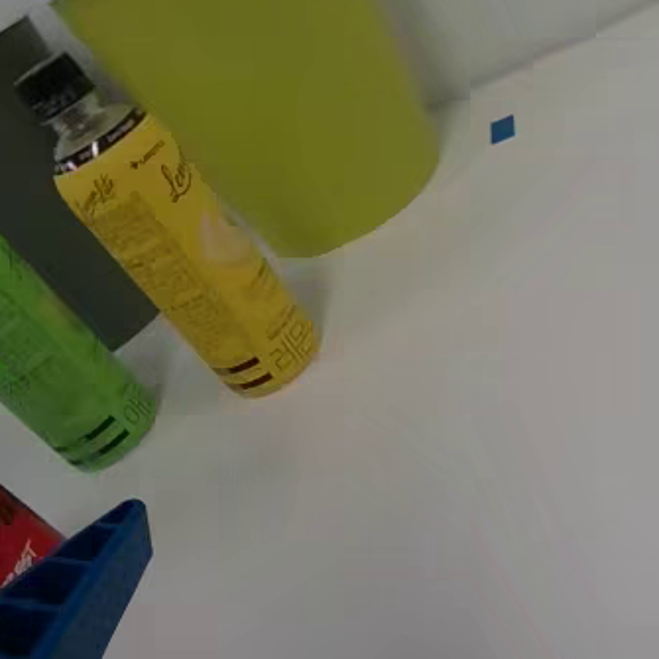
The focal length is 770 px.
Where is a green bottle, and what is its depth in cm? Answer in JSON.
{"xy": [26, 349], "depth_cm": 43.2}
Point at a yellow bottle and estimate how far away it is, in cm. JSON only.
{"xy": [124, 178], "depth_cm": 37.3}
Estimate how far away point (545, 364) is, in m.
0.360
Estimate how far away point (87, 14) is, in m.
0.452
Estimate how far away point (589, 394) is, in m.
0.333
